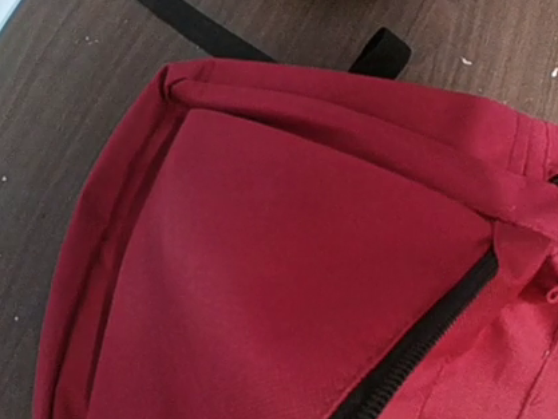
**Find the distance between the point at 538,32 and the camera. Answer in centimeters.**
The point at 538,32 sits about 28.7 centimeters away.

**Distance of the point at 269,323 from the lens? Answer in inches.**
Somewhere near 4.6 inches.

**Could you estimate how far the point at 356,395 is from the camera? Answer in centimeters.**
It's 9.0 centimeters away.

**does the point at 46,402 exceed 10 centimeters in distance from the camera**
Yes.

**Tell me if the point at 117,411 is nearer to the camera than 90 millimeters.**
No.

